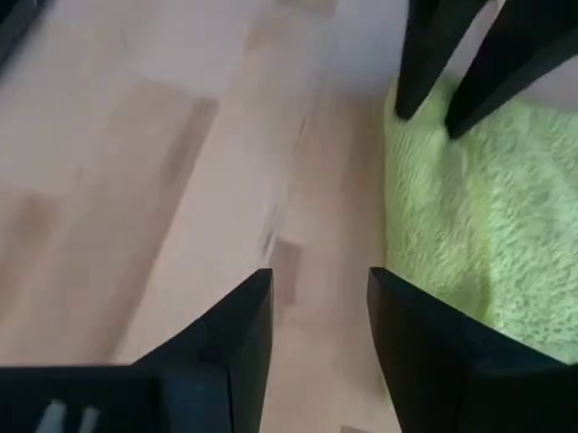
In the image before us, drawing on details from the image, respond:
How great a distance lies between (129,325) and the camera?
0.468ft

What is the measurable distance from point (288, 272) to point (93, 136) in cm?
10.1

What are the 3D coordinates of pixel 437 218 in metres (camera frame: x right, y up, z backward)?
(0.068, -0.001, -0.181)

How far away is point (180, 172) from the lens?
166mm

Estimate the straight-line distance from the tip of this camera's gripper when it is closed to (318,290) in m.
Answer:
0.053

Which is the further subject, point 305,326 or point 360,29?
point 360,29

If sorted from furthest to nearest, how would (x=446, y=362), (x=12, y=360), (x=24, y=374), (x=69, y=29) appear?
(x=69, y=29), (x=12, y=360), (x=446, y=362), (x=24, y=374)

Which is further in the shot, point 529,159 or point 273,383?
point 529,159

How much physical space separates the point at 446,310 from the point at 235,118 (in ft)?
0.439

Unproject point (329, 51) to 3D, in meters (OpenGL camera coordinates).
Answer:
(0.021, 0.086, -0.204)

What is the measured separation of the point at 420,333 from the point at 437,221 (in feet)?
0.386

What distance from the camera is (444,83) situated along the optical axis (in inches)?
8.02

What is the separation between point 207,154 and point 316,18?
0.101m

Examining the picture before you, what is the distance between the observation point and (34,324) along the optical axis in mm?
137

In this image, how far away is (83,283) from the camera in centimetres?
14.4

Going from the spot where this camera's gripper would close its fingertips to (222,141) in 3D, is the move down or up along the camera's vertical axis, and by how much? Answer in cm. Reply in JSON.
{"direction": "up", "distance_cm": 5.3}

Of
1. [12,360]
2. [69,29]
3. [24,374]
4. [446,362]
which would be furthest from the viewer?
[69,29]

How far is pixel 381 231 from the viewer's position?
6.91 inches

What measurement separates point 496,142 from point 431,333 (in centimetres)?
16.6

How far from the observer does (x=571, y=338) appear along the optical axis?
0.568ft

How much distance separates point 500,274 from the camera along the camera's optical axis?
176mm

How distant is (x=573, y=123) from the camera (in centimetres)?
21.3

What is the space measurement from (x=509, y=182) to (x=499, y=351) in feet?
0.517

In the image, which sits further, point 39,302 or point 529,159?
point 529,159

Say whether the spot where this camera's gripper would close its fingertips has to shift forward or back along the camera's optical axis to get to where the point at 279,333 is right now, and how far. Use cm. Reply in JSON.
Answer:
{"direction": "forward", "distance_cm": 4.3}

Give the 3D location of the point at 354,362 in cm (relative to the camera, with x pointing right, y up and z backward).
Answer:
(2.6, -5.8, -15.4)

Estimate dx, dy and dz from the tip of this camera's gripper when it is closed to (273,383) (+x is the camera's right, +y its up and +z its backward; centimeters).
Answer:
(-1.5, -4.4, -3.7)
